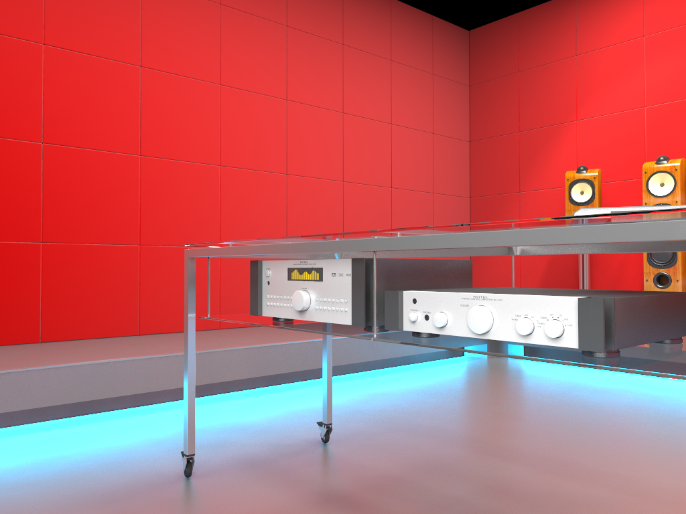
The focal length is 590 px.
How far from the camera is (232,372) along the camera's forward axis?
9.04 ft

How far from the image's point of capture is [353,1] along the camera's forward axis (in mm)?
4391

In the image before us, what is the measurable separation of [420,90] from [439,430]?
3.31m

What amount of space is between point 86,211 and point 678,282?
11.0 ft

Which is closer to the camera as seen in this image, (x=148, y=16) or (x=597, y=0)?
(x=148, y=16)

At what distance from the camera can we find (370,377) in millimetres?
3391

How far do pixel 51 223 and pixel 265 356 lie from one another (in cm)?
128

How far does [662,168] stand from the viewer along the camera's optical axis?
355cm

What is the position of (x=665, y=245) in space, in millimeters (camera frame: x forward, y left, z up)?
(1242, -675, 25)

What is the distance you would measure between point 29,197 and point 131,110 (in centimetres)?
73

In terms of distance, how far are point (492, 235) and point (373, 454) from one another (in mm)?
1242

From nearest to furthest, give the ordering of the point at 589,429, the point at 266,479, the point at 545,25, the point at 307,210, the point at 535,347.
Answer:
the point at 535,347, the point at 266,479, the point at 589,429, the point at 307,210, the point at 545,25

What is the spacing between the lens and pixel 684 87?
13.0 feet

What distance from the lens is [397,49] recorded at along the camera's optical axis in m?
4.69

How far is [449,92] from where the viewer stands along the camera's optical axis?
5111 mm

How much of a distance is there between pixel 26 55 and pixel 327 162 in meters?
1.95

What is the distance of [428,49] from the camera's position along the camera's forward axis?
494 centimetres

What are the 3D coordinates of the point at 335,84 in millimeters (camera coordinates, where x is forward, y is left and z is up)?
(4262, 55, 1237)

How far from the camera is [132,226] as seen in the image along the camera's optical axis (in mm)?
3271

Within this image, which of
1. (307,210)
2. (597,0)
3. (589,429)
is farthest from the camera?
(597,0)

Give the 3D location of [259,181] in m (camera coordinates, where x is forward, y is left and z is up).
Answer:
(3.82, 0.54, 0.49)

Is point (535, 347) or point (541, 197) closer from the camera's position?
point (535, 347)
